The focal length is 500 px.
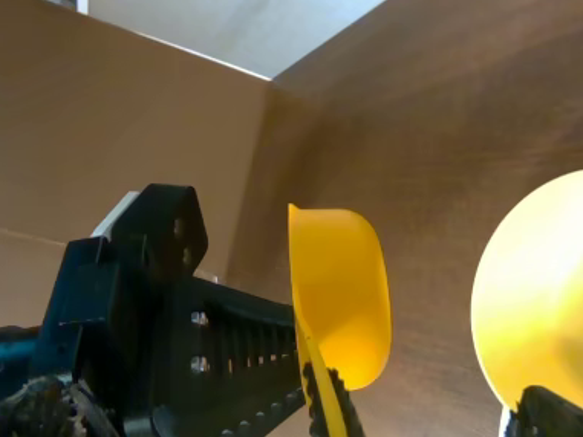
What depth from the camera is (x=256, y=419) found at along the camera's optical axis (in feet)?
0.569

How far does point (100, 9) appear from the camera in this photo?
0.867 meters

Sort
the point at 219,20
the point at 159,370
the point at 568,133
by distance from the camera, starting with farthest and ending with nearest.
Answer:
the point at 219,20 → the point at 568,133 → the point at 159,370

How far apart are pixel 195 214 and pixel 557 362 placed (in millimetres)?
200

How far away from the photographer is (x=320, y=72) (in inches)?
30.53

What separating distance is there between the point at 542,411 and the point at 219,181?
36.24 inches

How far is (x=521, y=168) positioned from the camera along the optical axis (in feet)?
1.202

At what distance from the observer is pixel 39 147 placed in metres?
0.876

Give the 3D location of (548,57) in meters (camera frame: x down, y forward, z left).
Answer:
(-0.121, 0.369, -0.192)

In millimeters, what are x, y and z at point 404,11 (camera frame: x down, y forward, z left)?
(-244, 585, -134)

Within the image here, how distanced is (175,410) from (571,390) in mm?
196

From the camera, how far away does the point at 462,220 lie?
0.409 m

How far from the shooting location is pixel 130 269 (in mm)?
174

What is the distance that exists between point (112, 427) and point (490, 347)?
0.187 metres

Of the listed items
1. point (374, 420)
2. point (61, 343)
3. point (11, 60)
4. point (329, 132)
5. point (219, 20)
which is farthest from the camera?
point (11, 60)

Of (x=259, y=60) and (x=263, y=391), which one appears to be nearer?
(x=263, y=391)

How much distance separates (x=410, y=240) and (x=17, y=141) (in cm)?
72.6

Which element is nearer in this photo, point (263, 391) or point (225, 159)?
point (263, 391)

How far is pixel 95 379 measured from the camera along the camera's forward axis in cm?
14.9

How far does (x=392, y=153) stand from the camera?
533mm

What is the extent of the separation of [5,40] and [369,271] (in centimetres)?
92.9

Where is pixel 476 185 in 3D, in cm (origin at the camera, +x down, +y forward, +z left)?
(-2.7, 40.4, -15.1)

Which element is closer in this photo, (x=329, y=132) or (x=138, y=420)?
(x=138, y=420)
